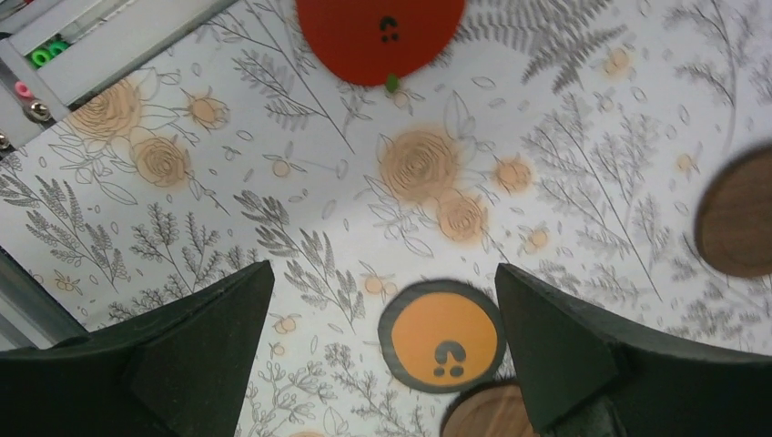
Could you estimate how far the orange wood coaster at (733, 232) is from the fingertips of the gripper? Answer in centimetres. Approximately 24.0 cm.
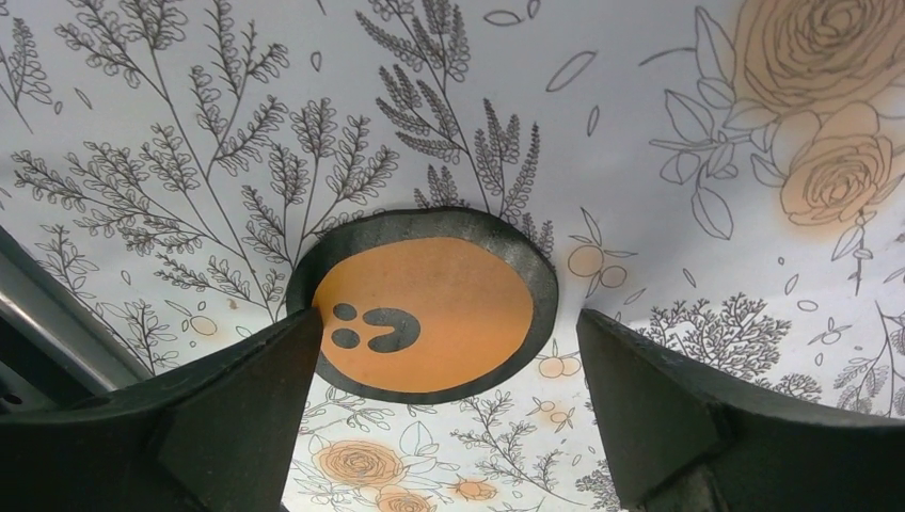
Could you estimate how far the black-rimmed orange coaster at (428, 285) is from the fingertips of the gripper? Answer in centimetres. Approximately 1.5 cm.
